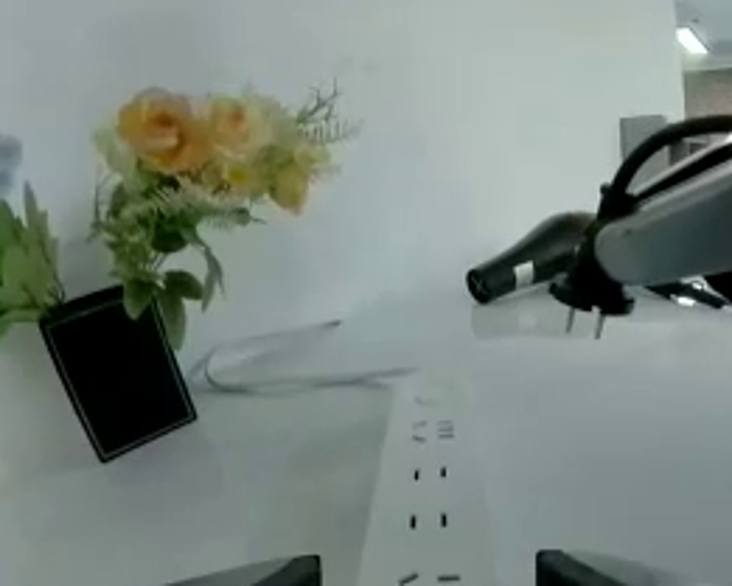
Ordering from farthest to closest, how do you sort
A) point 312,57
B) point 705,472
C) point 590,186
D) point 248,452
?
point 590,186 → point 312,57 → point 248,452 → point 705,472

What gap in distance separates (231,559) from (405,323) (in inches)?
13.48

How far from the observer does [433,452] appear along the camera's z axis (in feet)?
0.69

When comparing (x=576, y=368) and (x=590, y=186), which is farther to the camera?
(x=590, y=186)

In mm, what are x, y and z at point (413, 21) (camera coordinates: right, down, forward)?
(60, -400, 578)

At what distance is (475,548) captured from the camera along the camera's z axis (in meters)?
0.14

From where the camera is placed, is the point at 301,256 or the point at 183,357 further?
the point at 301,256

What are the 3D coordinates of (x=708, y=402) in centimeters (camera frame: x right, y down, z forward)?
(24.8, 7.3, 24.1)

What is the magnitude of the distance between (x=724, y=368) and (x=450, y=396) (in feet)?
0.80

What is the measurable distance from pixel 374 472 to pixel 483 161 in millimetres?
597

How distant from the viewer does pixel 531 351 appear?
37.3 cm

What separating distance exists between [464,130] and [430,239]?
0.633ft

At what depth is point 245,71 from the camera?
44.6 centimetres

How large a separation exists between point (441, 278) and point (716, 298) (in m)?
0.39

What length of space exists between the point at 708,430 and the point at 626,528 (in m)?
0.11

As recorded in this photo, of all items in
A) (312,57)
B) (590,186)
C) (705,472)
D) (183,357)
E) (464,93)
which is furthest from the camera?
(590,186)

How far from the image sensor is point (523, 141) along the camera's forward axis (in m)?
0.76

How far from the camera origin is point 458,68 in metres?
0.64

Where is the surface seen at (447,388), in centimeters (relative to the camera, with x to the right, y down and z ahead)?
(5.6, 6.6, 28.2)

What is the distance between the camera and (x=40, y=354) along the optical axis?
1.128 feet

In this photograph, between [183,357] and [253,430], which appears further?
[183,357]

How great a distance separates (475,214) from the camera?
2.294 ft

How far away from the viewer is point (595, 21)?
918 millimetres
